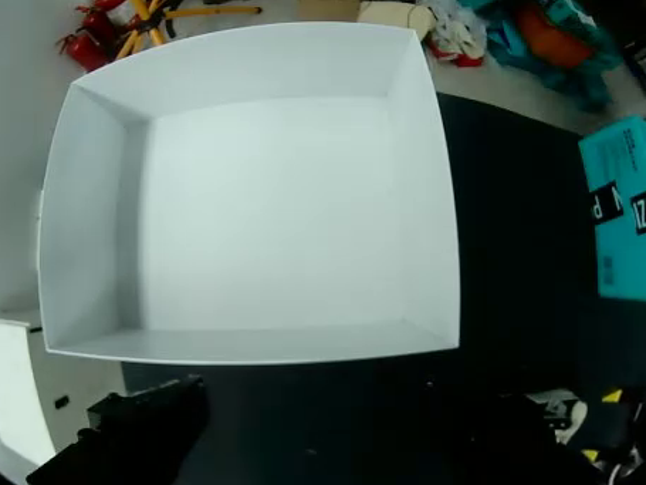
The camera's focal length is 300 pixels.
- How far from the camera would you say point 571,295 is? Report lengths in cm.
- About 35.7 centimetres
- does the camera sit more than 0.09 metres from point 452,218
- Yes
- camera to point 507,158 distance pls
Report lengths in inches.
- About 14.7 inches
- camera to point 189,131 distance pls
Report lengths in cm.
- About 35.4 centimetres
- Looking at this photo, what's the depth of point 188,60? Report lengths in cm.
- About 25.3 centimetres
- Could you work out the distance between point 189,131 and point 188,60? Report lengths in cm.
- About 11.7 centimetres
